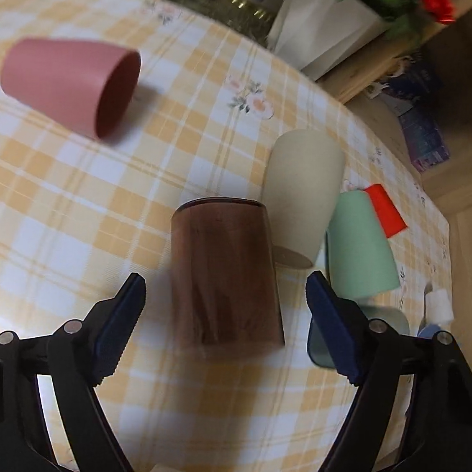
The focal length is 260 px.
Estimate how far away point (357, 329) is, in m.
0.070
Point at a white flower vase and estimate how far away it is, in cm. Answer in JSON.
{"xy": [322, 24], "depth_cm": 28.7}
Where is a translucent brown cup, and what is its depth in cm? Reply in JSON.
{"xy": [224, 275], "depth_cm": 13.3}
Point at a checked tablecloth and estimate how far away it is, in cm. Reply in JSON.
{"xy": [17, 195], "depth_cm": 14.2}
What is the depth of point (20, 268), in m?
0.129
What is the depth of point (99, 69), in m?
0.128
